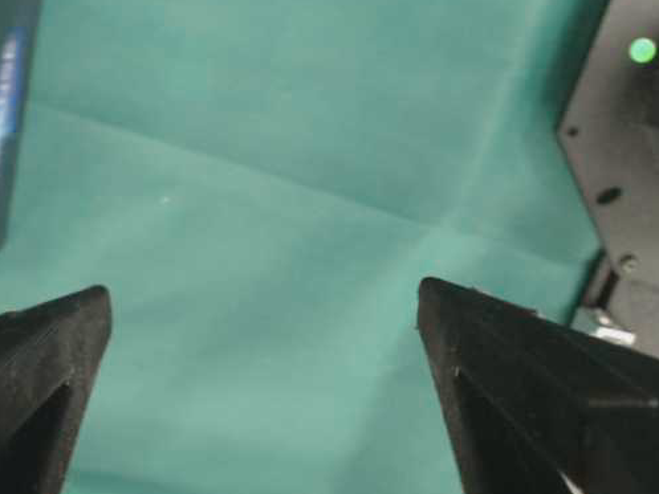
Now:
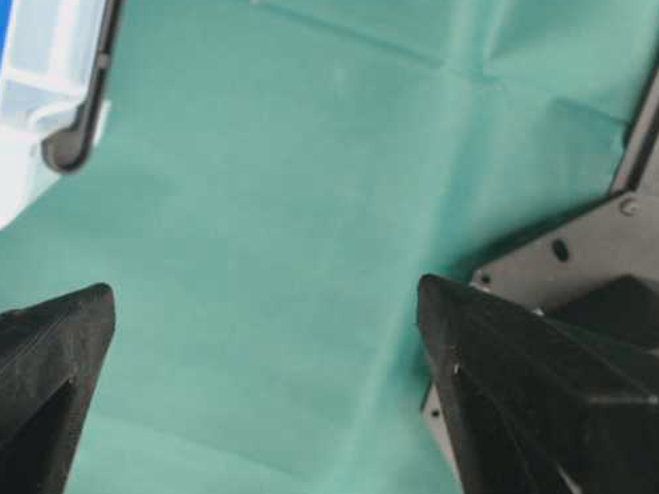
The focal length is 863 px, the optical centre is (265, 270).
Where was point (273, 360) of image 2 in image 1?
[391, 80]
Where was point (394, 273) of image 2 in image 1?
out of view
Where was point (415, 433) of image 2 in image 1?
[540, 171]
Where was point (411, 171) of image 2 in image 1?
out of view
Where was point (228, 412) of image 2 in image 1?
[337, 144]
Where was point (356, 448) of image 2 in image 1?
[476, 184]
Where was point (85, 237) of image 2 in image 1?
out of view
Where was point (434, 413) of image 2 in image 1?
[569, 135]
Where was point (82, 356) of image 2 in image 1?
on the gripper
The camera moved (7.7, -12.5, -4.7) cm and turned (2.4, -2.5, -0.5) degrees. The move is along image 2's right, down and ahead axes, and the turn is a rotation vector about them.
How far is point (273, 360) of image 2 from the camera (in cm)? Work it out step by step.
Match in image 1: (391, 80)
Lens distortion: small
Without the rotation = (391, 80) rotated by (-2.4, 2.5, 0.5) degrees = (430, 118)
Shift in y = 118 - 360 = -242 px
Pixels from centre = 118 - 270 = -152 px
Depth = (focal length * move down - pixels from centre * move ahead) / shift = (863 * (-12.5) - (-152) * (-4.7)) / (-242) = (-10787.5 - 714.4) / (-242) = -11501.9 / (-242) = 47.5 cm
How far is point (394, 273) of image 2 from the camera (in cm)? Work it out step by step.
Match in image 1: out of view, so can't triangulate
Estimated depth ≈ 45.6 cm
